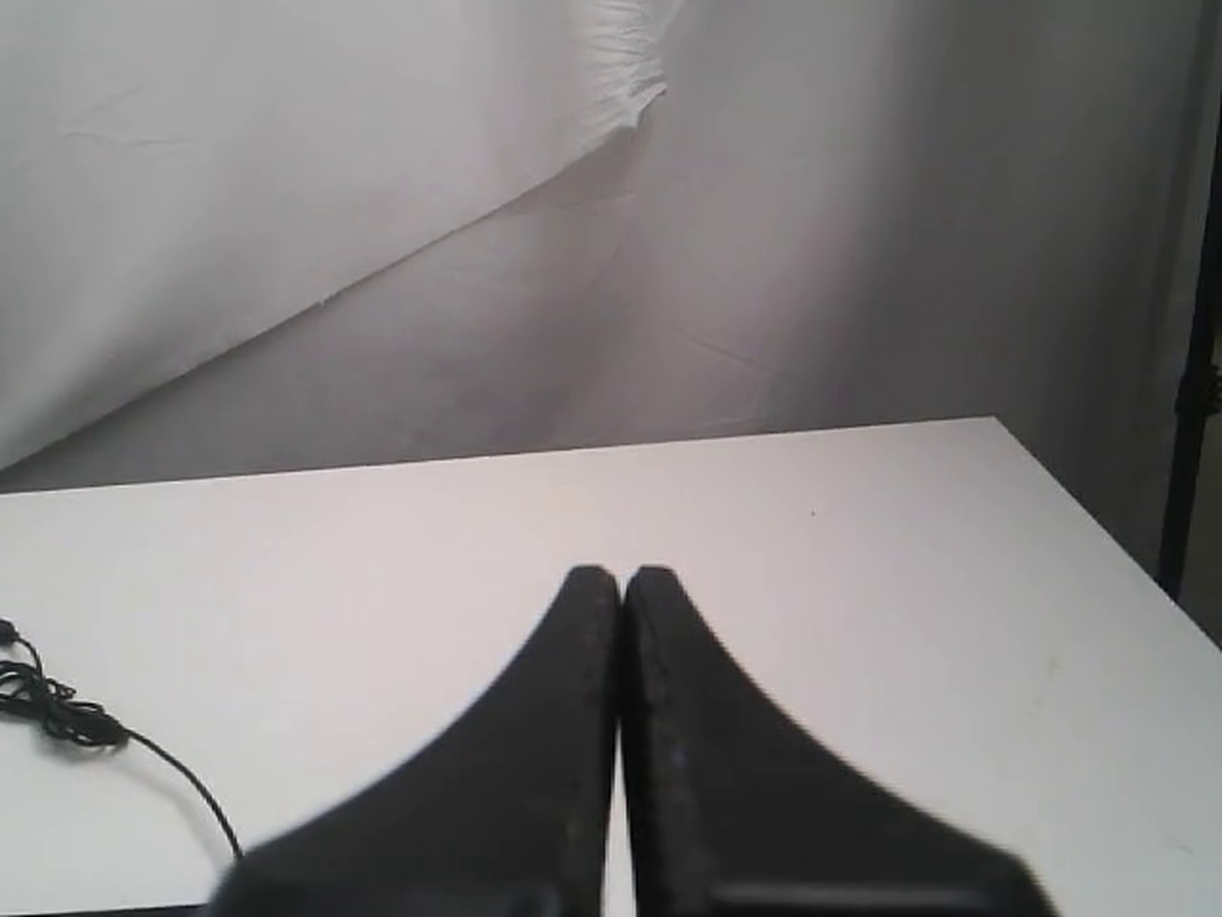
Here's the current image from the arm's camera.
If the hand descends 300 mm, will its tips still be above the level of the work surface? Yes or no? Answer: no
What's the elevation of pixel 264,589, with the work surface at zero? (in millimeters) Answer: 0 mm
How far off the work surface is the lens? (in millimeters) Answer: 311 mm
